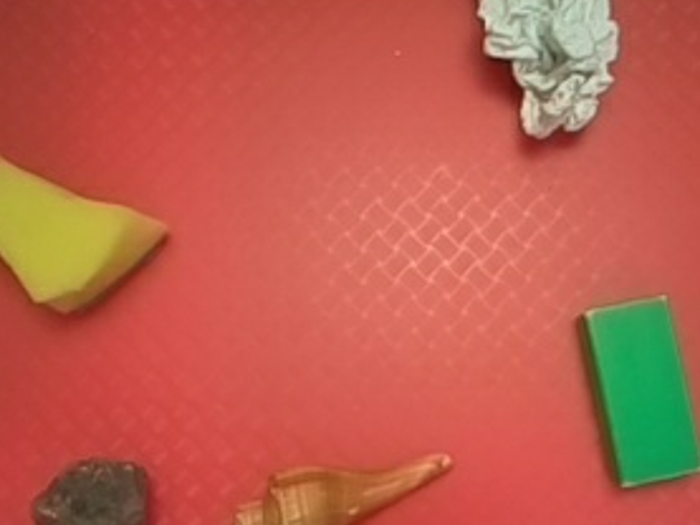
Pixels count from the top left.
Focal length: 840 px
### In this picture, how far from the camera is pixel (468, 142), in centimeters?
~30.6 centimeters.

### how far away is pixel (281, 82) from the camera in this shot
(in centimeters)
~31.6 centimeters.

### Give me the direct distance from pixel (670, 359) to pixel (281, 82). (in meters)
~0.170 meters.

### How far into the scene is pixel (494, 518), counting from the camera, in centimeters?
~27.6 centimeters.

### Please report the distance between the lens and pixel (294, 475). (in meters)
~0.269 meters.

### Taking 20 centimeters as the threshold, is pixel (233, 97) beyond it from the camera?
Yes.

